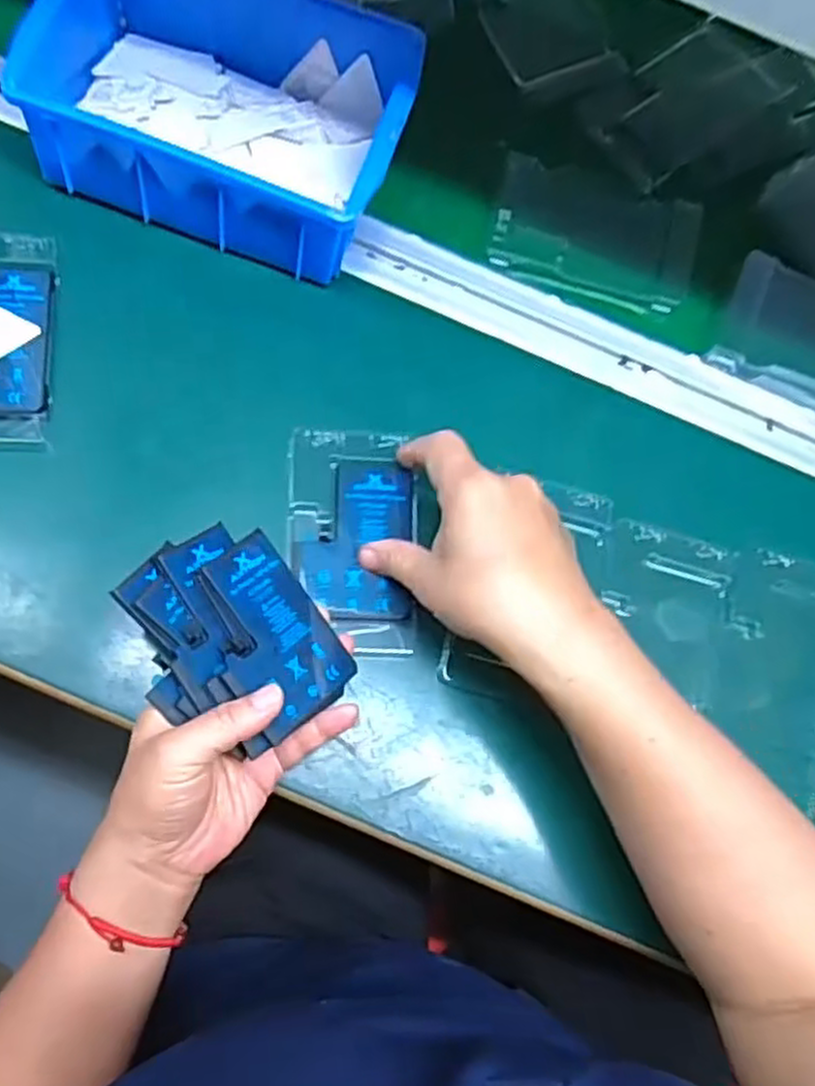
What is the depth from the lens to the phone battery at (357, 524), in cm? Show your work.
Edge pixels: (354, 459), (354, 622)
Physical size across the line of sight ≈ 9.1 cm
Apparent size = 622 - 459 = 163 px
Focal length ≈ 770 px
Depth = focal length × physical size / apparent size = 770 × 9.1 / 163 = 43.0 cm
